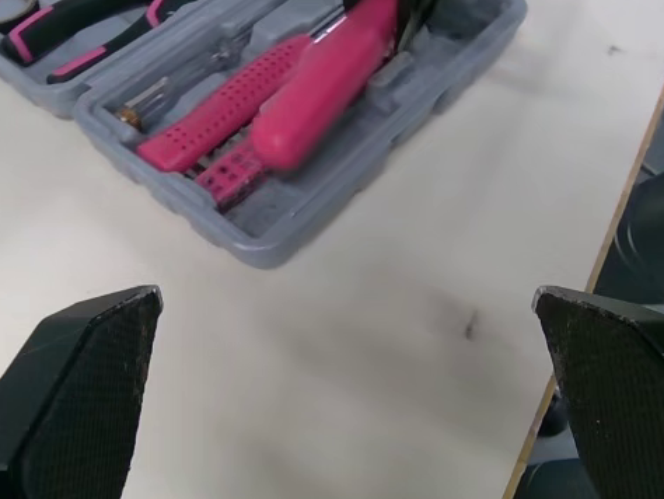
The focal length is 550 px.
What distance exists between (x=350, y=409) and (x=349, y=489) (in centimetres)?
2.6

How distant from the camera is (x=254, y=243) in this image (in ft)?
0.656

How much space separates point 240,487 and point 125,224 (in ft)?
0.374

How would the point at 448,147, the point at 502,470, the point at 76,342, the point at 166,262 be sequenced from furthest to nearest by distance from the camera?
the point at 448,147 → the point at 166,262 → the point at 502,470 → the point at 76,342

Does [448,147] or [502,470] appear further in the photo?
[448,147]

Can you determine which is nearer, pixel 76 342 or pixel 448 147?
pixel 76 342

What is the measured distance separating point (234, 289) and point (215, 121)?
7.6cm

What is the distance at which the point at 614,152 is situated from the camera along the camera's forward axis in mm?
257

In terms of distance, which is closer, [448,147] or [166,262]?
[166,262]

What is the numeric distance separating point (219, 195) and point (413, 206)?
0.080 metres

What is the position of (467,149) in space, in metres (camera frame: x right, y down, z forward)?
(0.060, -0.045, 0.252)

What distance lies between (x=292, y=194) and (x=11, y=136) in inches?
5.36

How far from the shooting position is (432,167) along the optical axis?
24.5 centimetres

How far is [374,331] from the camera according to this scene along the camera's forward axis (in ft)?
0.666

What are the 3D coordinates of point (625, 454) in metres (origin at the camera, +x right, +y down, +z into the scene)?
(0.041, 0.028, 0.078)

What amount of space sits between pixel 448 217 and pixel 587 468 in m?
0.152

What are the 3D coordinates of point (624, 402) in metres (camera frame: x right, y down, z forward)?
(0.041, 0.022, 0.079)

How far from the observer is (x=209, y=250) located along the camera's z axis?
0.218 m

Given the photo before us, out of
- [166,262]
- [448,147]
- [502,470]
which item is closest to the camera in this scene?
[502,470]

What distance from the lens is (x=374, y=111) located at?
24.9cm

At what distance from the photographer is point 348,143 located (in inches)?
9.43

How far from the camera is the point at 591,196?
242 millimetres

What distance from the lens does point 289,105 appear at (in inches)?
7.96
